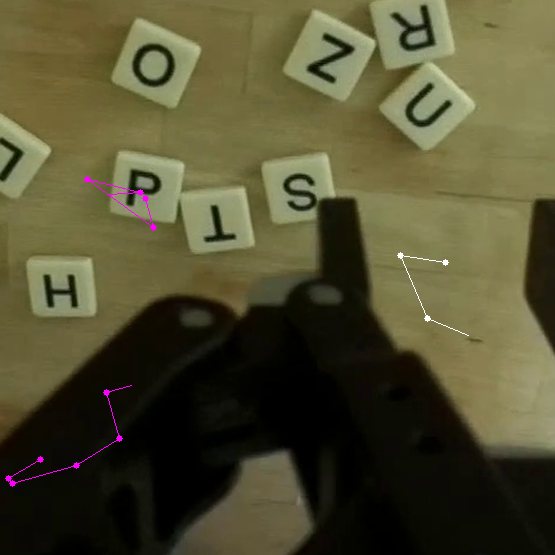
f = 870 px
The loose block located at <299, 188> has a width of 1.9 cm.
